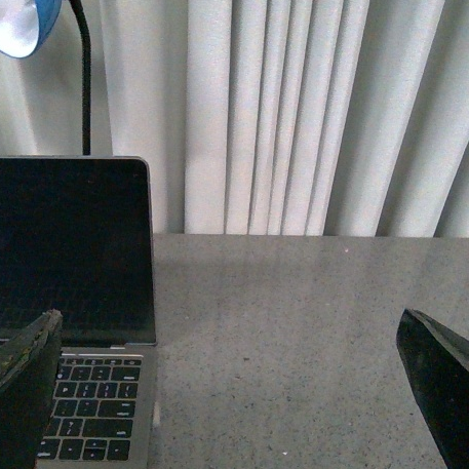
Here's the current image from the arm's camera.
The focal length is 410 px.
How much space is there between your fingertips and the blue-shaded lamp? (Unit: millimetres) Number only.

366

